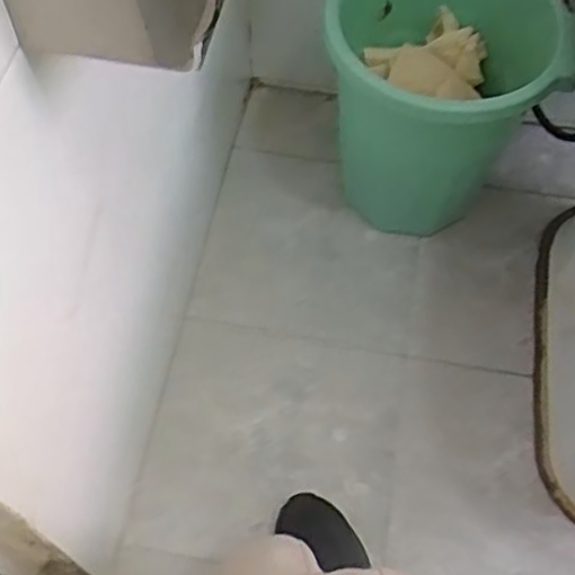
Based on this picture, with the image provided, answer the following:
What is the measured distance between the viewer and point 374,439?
96.0 centimetres

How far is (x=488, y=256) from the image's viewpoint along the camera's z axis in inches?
42.55

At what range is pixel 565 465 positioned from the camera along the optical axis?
1.00 metres

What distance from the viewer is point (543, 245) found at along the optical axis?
3.594 feet

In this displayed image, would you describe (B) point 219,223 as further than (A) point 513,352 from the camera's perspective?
Yes

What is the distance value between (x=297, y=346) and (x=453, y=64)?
0.42 metres

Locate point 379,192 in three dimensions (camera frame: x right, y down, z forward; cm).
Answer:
(12.5, -13.0, 104.7)

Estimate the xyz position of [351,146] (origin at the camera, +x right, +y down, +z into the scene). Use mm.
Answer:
(85, -188, 1022)

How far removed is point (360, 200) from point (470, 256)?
0.566 feet

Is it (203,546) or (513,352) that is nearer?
(203,546)

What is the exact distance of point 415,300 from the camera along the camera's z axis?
42.11 inches

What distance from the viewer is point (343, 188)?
3.638ft

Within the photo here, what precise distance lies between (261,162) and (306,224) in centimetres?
11.4

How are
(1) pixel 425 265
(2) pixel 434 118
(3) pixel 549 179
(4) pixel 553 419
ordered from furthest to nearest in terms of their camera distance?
(3) pixel 549 179 > (1) pixel 425 265 > (4) pixel 553 419 > (2) pixel 434 118

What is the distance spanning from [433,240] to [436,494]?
35.1cm

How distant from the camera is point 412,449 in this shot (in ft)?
3.17

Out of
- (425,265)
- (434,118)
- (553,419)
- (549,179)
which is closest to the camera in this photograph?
(434,118)

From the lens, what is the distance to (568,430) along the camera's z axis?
95.8cm

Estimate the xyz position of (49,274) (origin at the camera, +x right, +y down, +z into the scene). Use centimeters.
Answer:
(-17.5, -1.0, 56.2)

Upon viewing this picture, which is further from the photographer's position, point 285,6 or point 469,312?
point 285,6

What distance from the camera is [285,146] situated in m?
1.29

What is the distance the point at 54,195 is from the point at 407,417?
1.934 ft

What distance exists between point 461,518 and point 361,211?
1.432ft
